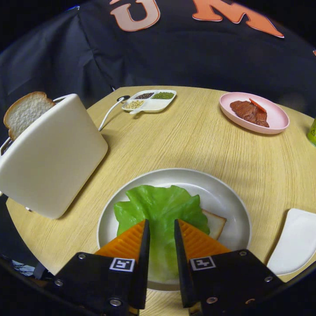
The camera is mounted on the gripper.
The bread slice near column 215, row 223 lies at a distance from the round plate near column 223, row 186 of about 2.2 in.
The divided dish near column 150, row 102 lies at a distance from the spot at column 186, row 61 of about 13.6 in.
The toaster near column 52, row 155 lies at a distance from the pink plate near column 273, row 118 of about 20.0 in.
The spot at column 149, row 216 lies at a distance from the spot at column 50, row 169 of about 6.6 in.
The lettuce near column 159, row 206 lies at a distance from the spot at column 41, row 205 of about 7.7 in.
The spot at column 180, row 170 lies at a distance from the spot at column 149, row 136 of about 5.9 in.
